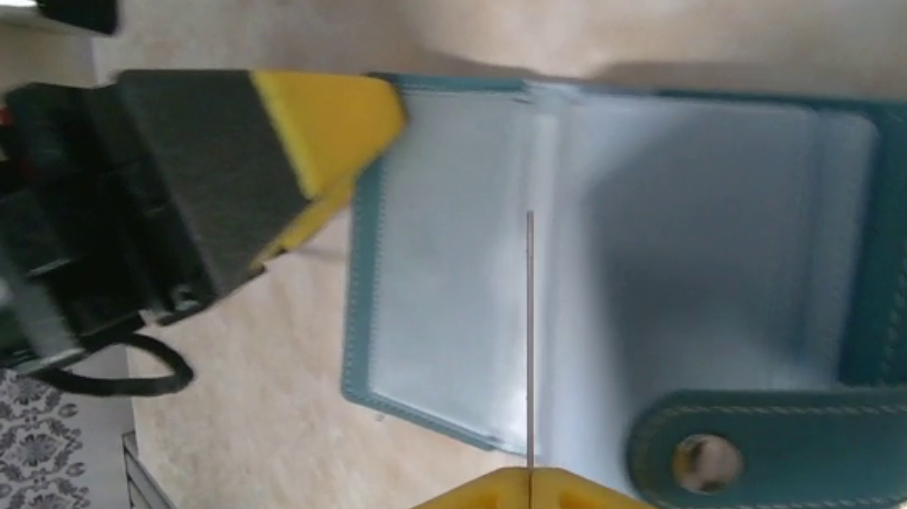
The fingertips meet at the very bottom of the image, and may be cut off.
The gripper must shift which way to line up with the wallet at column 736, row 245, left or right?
right
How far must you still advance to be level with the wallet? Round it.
about 4 cm
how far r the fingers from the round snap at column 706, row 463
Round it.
about 3 cm
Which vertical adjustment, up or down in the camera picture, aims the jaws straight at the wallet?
up
